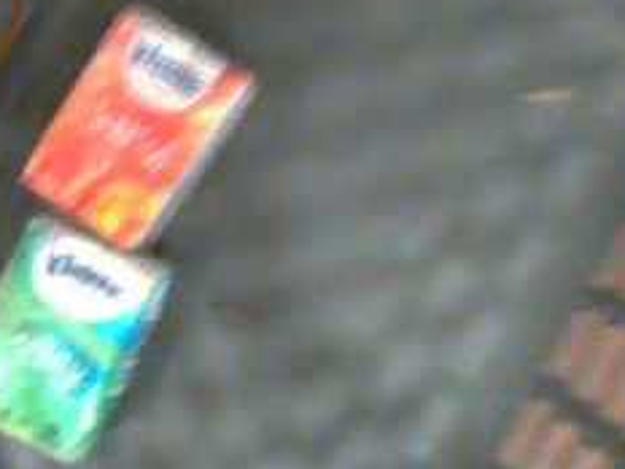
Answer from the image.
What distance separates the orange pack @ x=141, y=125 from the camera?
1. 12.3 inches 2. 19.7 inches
1
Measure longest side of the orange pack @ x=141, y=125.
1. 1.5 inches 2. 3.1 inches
2
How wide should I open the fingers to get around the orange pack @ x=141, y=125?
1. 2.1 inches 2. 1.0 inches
1
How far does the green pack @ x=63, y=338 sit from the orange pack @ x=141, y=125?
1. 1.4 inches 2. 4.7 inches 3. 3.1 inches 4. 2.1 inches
3
